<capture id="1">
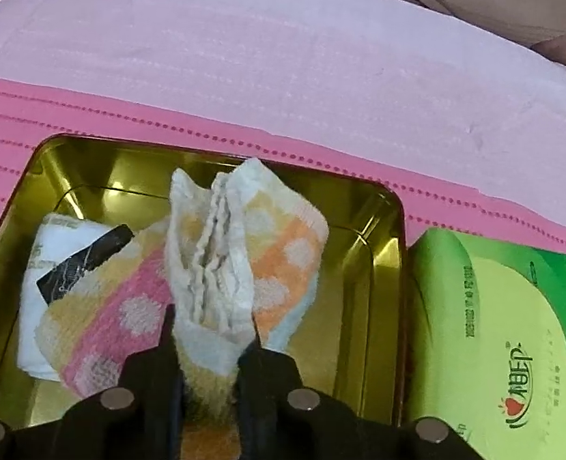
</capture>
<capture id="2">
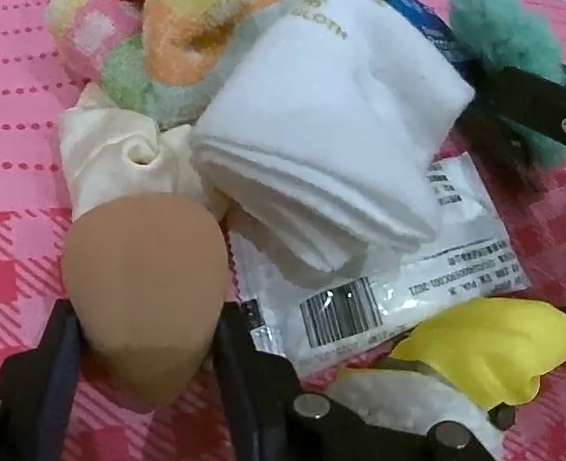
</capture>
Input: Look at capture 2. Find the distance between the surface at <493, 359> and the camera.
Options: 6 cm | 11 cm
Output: 11 cm
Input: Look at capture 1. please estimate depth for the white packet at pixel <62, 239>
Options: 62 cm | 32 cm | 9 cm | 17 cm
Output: 17 cm
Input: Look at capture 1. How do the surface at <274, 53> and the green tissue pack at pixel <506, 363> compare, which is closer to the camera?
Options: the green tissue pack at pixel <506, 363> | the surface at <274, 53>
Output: the green tissue pack at pixel <506, 363>
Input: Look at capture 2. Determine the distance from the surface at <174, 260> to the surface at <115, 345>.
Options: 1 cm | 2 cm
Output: 2 cm
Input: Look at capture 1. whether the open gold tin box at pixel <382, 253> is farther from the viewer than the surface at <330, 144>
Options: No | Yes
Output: No
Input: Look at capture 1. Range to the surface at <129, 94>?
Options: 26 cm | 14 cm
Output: 26 cm
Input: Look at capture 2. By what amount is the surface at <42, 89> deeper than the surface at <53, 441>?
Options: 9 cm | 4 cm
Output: 9 cm
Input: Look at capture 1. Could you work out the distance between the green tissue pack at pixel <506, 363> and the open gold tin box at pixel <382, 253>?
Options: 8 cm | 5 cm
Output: 8 cm
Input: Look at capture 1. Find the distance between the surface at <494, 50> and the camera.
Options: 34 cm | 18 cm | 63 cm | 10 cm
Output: 34 cm
